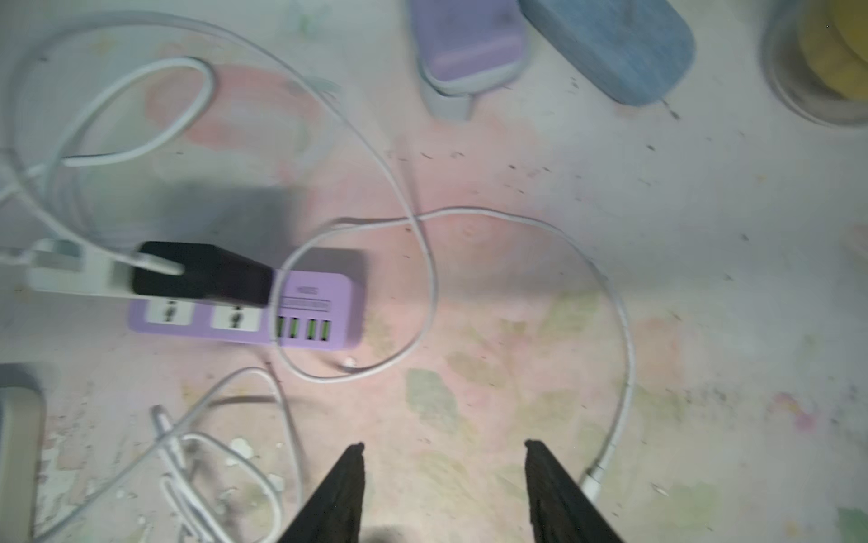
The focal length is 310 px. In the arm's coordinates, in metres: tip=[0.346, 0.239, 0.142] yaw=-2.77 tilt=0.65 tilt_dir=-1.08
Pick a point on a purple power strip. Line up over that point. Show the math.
Purple power strip: pixel (321, 298)
Spot straight below the gripper: (455, 390)
Error right in the image ≈ -0.091 m
Error up in the image ≈ 0.059 m
Image right, in the arm's axes = (cos(yaw), sin(yaw)) = (cos(-2.77), sin(-2.77)) = (-0.932, -0.363)
Image up, in the arm's axes = (-sin(yaw), cos(yaw)) = (0.363, -0.932)
Move = error right * image right + error up * image up = -0.091 * (-0.932, -0.363) + 0.059 * (0.363, -0.932) = (0.106, -0.022) m
New position = tip + move = (0.346, 0.239) + (0.106, -0.022) = (0.452, 0.217) m
Length of the move = sqrt(0.106^2 + (-0.022)^2) = 0.108 m
Lined up before the move (within 0.02 m)? 0.108 >= 0.02, so no
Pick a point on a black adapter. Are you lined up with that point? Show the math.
Black adapter: pixel (224, 278)
Spot straight below the gripper: (455, 390)
Error right in the image ≈ -0.124 m
Error up in the image ≈ 0.064 m
Image right, in the arm's axes = (cos(yaw), sin(yaw)) = (cos(-2.77), sin(-2.77)) = (-0.932, -0.363)
Image up, in the arm's axes = (-sin(yaw), cos(yaw)) = (0.363, -0.932)
Move = error right * image right + error up * image up = -0.124 * (-0.932, -0.363) + 0.064 * (0.363, -0.932) = (0.139, -0.015) m
New position = tip + move = (0.346, 0.239) + (0.139, -0.015) = (0.485, 0.224) m
Length of the move = sqrt(0.139^2 + (-0.015)^2) = 0.140 m
Lined up (within 0.02 m)? 0.140 >= 0.02, so no
